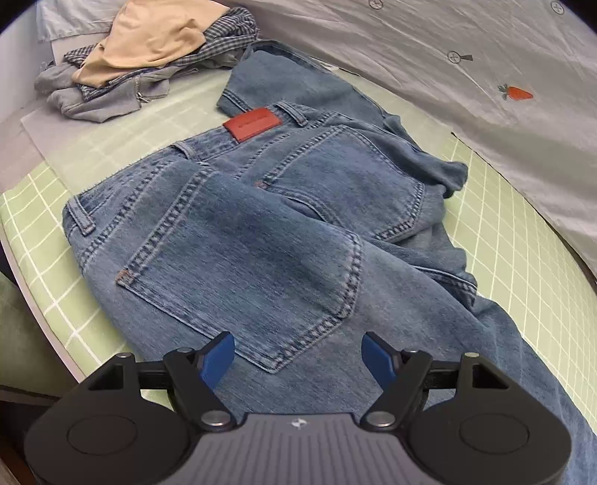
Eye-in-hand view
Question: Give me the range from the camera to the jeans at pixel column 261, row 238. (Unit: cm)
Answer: 17.4 cm

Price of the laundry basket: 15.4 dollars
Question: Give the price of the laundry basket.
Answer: 15.4 dollars

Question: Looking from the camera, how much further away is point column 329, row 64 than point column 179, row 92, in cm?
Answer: 14.5 cm

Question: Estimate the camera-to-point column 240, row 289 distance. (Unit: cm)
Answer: 17.3 cm

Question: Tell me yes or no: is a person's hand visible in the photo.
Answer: No, no hand is visible.

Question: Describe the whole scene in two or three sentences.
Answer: A pair of blue jeans with a reddish patch at the waist lies on a light green surface with white grid lines. A pile of other fabric, including tan, grey and checkered pieces, sits at the upper left, and a pale cloth with small printed pictures is along the upper right. A black gripper with blue pads on its fingers is at the bottom of the view.

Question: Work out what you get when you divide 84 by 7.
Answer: Dividing 84 by 7 gives 12.

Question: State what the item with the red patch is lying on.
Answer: The blue jeans with the red patch are lying on a light green surface with a white grid pattern.

